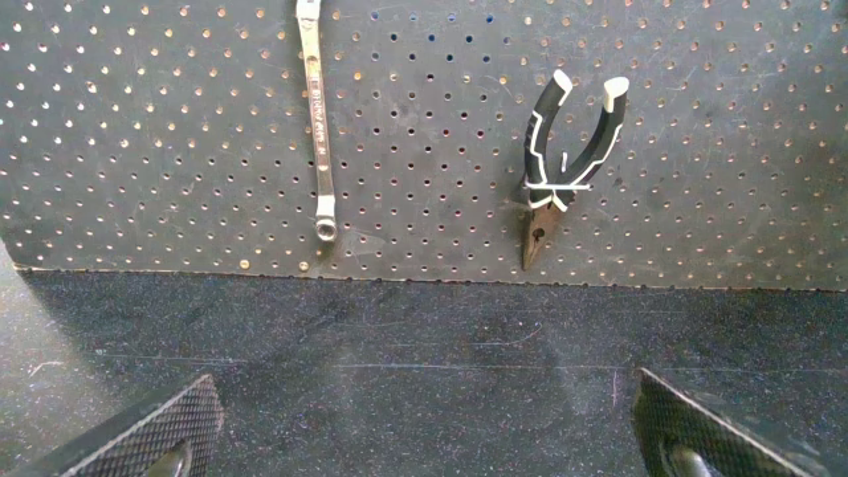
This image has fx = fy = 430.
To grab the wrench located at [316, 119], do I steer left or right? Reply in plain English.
In the photo, the wrench located at [316, 119] is found to the left of the gripper.
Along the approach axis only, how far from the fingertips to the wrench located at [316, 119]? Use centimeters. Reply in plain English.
The forward distance from the fingertips along the tool axis to the wrench located at [316, 119] is 23.4 cm.
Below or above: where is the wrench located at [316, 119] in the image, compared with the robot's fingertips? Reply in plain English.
In the image, the wrench located at [316, 119] is above the robot's fingertips.
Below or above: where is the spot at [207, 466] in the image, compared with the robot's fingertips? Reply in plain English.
In the image, the spot at [207, 466] is below the robot's fingertips.
